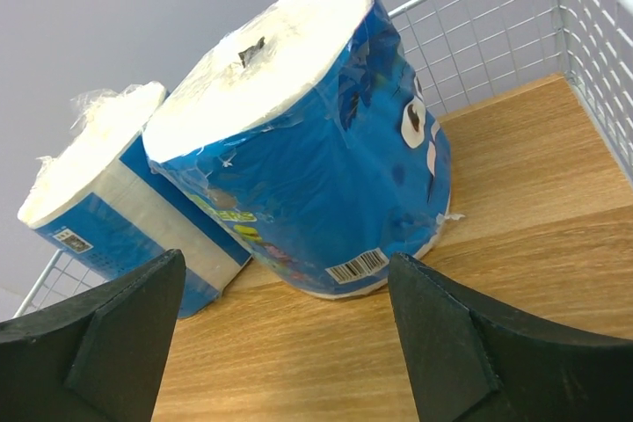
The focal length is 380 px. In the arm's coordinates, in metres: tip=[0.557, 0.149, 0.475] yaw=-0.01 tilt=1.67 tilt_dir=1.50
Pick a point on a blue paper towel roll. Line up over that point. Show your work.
Blue paper towel roll: pixel (294, 136)
Going straight down, the gripper lands at: (285, 257)
Gap right in the picture ≈ 0.030 m
Gap up in the picture ≈ 0.008 m
Picture right, in the arm's axes = (cos(yaw), sin(yaw)) = (cos(-0.01), sin(-0.01)) = (1.000, -0.010)
Picture up, in the arm's axes = (-sin(yaw), cos(yaw)) = (0.010, 1.000)
Move = gap right × picture right + gap up × picture up = 0.030 × (1.000, -0.010) + 0.008 × (0.010, 1.000) = (0.030, 0.008) m
Target = tip + move = (0.557, 0.149) + (0.030, 0.008) = (0.587, 0.157) m
Length of the move = √(0.030² + 0.008²) = 0.031 m
Lined up already (within 0.02 m)? 0.031 ≥ 0.02, so no
